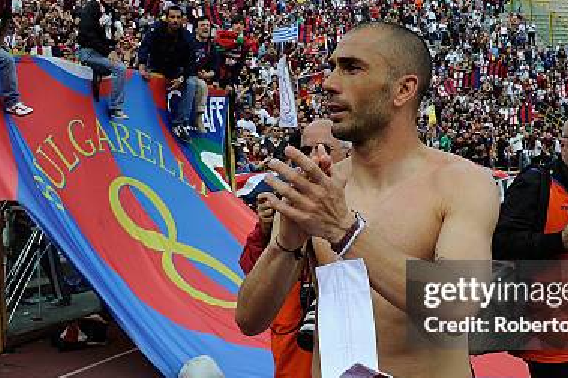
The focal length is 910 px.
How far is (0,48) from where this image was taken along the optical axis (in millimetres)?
7558

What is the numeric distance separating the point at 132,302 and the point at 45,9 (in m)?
11.1

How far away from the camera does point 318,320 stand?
191 centimetres

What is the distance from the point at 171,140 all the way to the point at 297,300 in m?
6.14

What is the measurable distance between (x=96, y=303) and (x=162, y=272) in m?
2.80

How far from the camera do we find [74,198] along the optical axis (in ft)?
25.3

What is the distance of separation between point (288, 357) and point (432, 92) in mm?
24482

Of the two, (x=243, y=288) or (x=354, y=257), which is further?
(x=243, y=288)

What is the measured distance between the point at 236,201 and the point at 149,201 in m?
1.43

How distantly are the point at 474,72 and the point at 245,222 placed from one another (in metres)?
22.4

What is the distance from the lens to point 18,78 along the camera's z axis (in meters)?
7.79

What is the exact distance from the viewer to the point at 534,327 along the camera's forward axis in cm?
334

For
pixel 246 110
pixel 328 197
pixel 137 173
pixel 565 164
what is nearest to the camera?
pixel 328 197

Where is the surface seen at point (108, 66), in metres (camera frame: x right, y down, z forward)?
(-1.64, -1.15, 8.62)

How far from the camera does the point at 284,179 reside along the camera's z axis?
1925mm

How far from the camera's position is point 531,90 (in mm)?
31025

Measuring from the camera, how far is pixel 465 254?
6.77 feet

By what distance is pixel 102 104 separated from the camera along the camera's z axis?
883cm

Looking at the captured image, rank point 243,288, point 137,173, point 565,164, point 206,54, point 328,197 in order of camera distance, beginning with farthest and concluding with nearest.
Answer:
point 206,54, point 137,173, point 565,164, point 243,288, point 328,197

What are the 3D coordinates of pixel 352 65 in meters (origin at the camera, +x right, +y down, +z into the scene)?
(0.17, -0.30, 2.19)

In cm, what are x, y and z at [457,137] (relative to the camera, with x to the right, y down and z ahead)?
(445, -132, 2307)

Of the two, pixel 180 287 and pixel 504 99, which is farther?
pixel 504 99

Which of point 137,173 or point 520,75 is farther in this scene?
point 520,75
